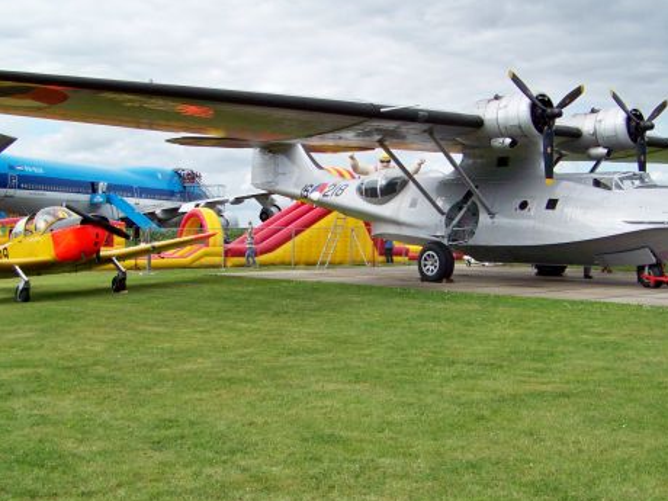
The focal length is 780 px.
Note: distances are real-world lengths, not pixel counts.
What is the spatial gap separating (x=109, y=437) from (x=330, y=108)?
427 inches

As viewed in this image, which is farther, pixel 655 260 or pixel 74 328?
pixel 655 260

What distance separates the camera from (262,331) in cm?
1039

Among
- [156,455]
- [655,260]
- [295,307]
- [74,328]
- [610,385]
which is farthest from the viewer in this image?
[655,260]

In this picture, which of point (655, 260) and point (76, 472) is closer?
point (76, 472)

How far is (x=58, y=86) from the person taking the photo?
12.1 metres

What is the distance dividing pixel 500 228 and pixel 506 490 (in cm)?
1462

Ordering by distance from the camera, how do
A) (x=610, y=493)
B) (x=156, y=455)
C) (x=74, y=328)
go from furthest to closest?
(x=74, y=328) → (x=156, y=455) → (x=610, y=493)

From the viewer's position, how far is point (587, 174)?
57.2ft

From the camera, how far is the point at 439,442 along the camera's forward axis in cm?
504

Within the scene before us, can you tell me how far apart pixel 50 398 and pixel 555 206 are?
1316cm

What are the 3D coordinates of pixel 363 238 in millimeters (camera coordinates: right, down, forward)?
(1130, -436, 29406)

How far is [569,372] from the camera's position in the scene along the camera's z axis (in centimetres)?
721

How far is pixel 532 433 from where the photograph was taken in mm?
5201

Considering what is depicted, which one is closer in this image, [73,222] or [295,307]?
[295,307]

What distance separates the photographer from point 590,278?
1995 cm

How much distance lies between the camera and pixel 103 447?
16.6ft

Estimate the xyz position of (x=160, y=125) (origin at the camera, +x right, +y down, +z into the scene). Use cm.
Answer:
(-351, -253, 1619)

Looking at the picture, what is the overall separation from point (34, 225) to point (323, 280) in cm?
665

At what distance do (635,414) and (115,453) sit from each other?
364cm

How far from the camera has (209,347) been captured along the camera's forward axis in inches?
359

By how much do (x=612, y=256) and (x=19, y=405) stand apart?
13681 millimetres

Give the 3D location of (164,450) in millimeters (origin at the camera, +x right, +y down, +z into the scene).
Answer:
(-1058, 1258, 4958)
